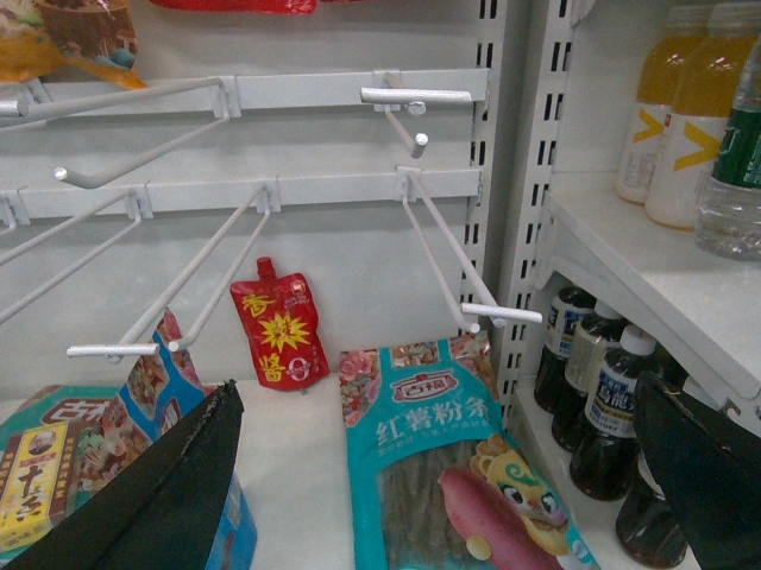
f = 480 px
Q1. After an up-down flip of the picture, where would the teal sweet-potato noodle packet at 458,475 sit relative to the red sauce pouch: left or right?
A1. Right.

Q2. If the teal sweet-potato noodle packet at 458,475 slid steadily rightward across the picture while the red sauce pouch stayed put, would their side-to-side gap shrink at first?
A2. No.

